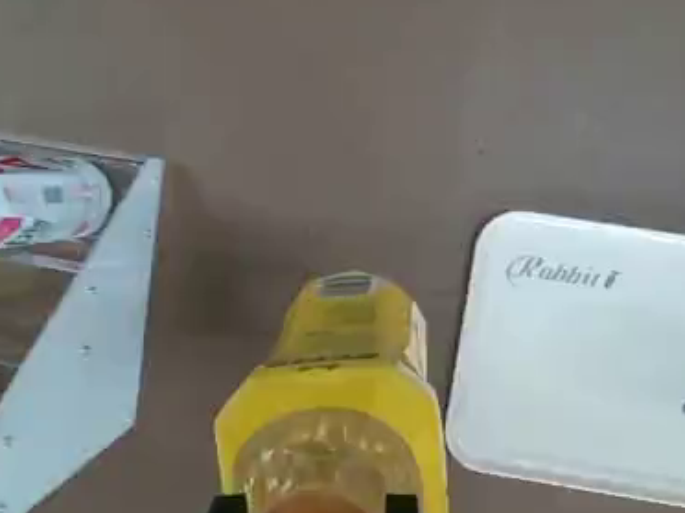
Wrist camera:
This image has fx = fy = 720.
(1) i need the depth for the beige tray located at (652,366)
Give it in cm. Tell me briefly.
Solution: The camera is 56.9 cm from the beige tray located at (652,366).
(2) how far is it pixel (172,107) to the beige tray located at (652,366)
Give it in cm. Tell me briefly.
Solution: The distance is about 44.9 cm.
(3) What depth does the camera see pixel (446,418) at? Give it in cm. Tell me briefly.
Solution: Close to 59.5 cm.
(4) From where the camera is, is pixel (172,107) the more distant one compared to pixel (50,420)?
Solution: Yes
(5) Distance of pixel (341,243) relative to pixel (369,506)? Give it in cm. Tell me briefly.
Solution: Somewhere around 44.7 cm.
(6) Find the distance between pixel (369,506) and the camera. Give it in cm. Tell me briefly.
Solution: 15.2 cm or so.
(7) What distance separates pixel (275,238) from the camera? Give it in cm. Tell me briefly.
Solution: Depth: 60.1 cm.
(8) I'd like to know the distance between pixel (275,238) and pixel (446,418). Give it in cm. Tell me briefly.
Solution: Close to 20.9 cm.
